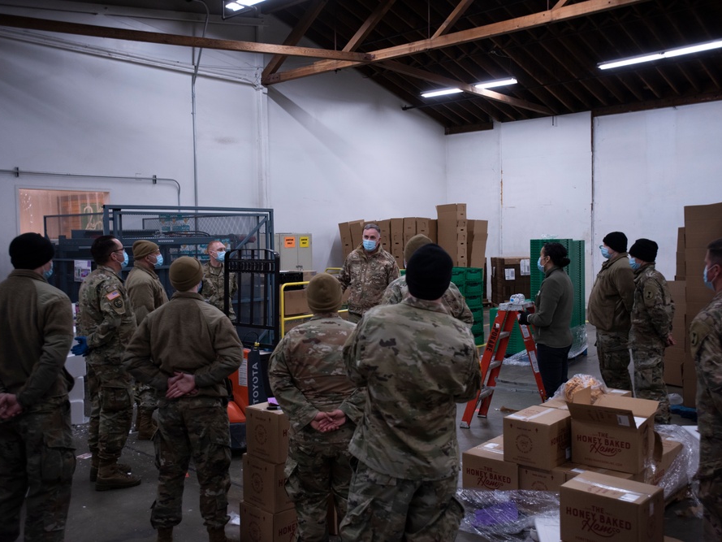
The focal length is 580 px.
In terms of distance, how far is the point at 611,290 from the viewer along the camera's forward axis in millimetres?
4835

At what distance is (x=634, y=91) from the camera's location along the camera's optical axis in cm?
1166

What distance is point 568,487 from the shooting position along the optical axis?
8.92 feet

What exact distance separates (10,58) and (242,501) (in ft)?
24.1

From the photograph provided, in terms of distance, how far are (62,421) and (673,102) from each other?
40.7ft

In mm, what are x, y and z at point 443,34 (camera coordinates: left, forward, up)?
(-1280, 8908, 3649)

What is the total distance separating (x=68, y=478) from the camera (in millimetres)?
2789

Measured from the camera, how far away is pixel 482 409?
5.56 metres

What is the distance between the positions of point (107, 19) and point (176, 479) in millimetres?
7935

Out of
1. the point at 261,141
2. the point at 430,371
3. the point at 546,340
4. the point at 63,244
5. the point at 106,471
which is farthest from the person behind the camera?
the point at 261,141

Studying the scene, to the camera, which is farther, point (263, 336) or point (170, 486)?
point (263, 336)

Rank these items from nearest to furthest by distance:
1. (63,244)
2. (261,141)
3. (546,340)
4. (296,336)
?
(296,336) < (546,340) < (63,244) < (261,141)

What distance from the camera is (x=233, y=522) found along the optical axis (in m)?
3.55

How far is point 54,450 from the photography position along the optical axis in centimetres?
273

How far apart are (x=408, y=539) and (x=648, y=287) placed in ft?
10.9

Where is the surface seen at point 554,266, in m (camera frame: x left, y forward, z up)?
(-1.65, 4.91, 0.04)

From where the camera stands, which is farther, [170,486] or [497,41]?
[497,41]

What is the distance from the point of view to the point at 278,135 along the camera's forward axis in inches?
435

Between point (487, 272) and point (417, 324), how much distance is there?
12.1m

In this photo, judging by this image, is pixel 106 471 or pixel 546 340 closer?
pixel 106 471

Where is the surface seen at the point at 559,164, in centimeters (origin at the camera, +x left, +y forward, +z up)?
(-456, 1318, 244)

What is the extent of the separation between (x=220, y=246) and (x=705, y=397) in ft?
16.9

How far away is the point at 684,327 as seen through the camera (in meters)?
6.24
